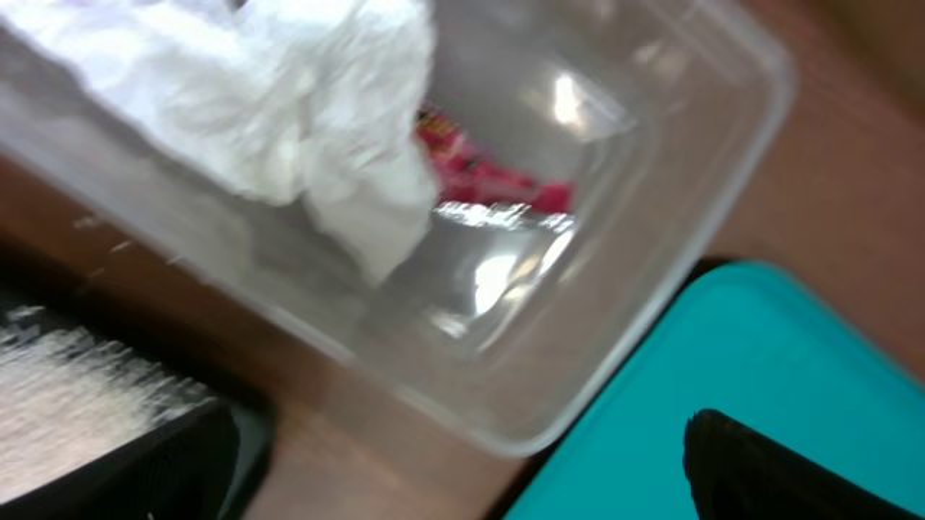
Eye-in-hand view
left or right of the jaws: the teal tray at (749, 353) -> Right
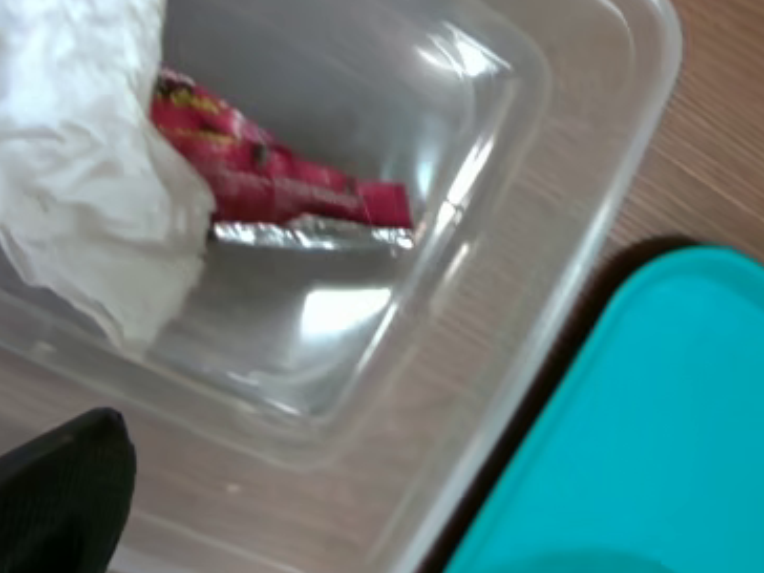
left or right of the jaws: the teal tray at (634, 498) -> Right
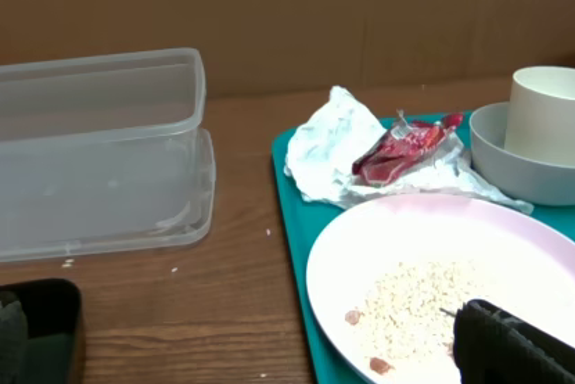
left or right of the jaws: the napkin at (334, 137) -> Right
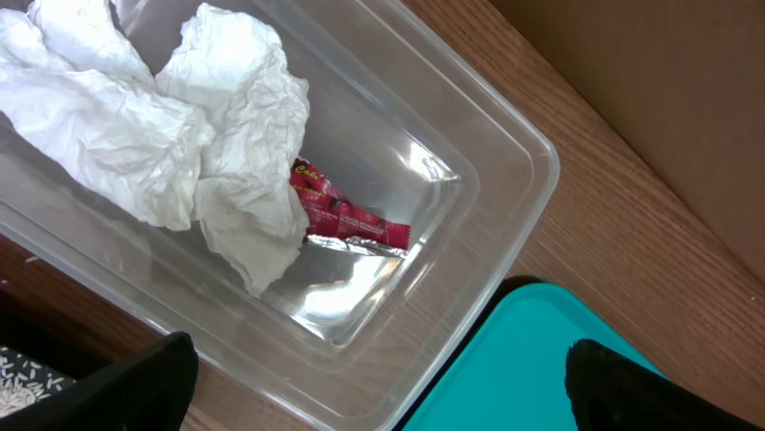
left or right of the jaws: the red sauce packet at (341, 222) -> Left
